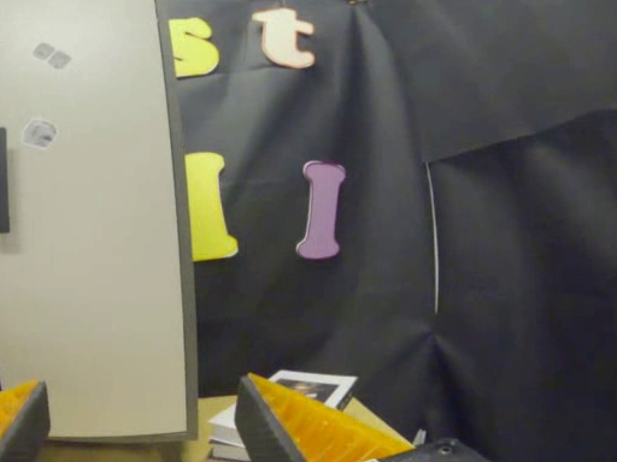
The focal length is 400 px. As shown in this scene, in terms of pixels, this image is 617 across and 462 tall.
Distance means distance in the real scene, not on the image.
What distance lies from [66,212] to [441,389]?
117.2 cm

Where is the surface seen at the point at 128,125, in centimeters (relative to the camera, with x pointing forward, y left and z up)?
(41.4, 20.8, 14.9)

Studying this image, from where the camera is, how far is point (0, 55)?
1.123ft

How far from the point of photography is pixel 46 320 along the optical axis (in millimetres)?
372

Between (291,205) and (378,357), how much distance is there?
0.586 metres

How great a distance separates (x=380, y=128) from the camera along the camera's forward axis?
1.104 meters

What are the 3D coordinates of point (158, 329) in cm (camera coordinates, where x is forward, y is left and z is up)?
(43.7, 17.8, -14.0)

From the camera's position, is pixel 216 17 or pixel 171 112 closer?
pixel 171 112

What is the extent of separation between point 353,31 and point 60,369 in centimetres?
132.2

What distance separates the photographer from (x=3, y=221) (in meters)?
0.338

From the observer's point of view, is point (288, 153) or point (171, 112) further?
point (288, 153)

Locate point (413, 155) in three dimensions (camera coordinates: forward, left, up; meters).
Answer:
(1.111, -0.329, 0.239)

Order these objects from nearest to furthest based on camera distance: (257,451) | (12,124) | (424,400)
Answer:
(257,451) → (12,124) → (424,400)

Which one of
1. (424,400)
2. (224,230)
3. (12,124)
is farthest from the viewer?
(424,400)

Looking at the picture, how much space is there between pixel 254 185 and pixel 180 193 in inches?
20.85

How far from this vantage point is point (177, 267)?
1.469ft

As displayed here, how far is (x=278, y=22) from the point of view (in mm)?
1074

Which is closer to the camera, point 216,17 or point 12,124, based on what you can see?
point 12,124

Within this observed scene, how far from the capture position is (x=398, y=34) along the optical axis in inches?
43.56

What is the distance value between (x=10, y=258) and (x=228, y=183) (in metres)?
0.636

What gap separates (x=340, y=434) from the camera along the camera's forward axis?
0.107 m

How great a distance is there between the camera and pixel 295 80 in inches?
40.69

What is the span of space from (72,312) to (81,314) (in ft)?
0.036
